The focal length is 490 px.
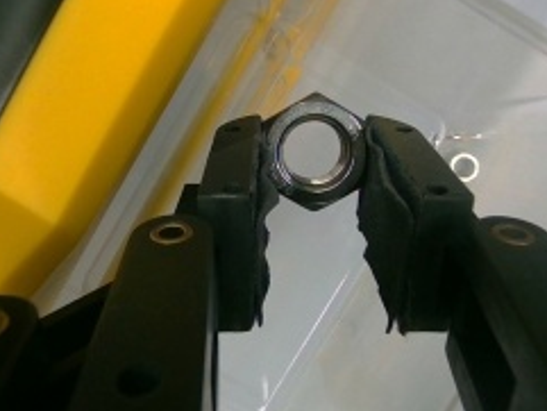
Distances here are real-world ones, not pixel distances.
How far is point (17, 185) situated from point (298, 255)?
0.33m

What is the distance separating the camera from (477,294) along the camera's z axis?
0.07m

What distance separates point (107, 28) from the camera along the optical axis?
2.38 inches

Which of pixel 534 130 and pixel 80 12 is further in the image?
pixel 534 130

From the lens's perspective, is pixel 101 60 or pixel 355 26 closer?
pixel 101 60

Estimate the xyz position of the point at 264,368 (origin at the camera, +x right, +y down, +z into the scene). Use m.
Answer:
(-0.007, 0.126, 0.387)

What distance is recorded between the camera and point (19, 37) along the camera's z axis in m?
0.06

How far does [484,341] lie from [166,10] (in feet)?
0.21

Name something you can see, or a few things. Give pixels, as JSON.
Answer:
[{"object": "hexagonal steel nut", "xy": [316, 151]}]

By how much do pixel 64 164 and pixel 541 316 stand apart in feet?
0.21

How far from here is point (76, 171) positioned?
0.208ft

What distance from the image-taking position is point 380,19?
1.155 ft

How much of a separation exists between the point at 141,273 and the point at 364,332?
1.102 ft

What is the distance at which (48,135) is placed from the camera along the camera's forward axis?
0.06 metres

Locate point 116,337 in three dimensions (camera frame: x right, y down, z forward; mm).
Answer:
(-18, 15, 59)

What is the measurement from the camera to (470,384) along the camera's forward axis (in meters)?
0.08

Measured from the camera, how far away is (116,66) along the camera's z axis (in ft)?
0.20

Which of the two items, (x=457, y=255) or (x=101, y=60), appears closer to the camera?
(x=101, y=60)
